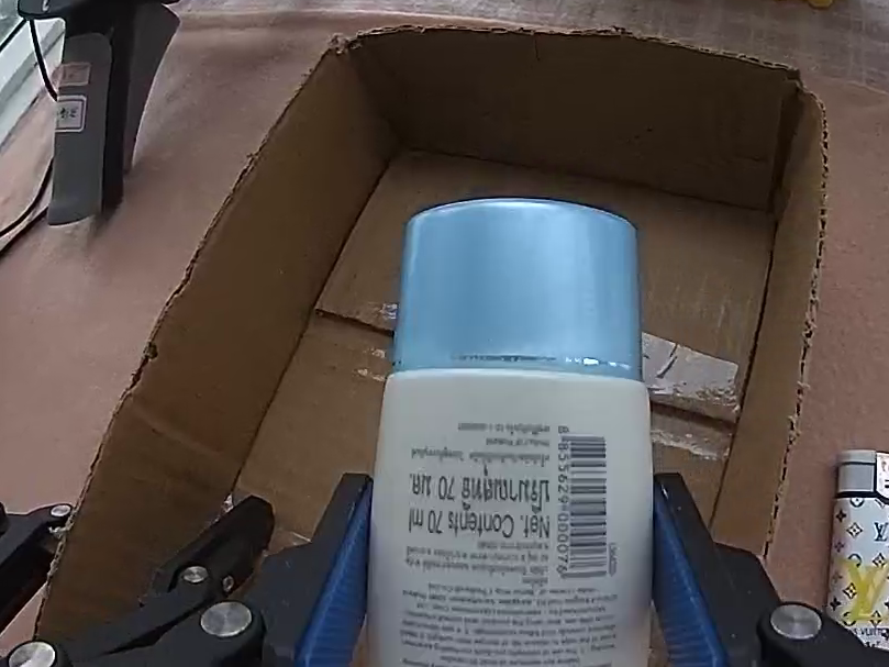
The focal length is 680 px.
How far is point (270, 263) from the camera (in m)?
0.21
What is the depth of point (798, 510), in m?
0.18
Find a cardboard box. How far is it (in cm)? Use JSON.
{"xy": [258, 388], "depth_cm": 21.7}
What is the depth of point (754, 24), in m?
0.27
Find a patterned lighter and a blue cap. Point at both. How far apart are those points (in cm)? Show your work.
Patterned lighter: pixel (868, 477), depth ≈ 17.2 cm
Blue cap: pixel (514, 284), depth ≈ 10.3 cm
Offset in the image plane ≈ 11.5 cm
Depth offset = 17.2 - 10.3 = 6.9 cm
Total distance = √(offset in the image plane² + depth offset²) = √(11.5² + 6.9²) = 13.4 cm
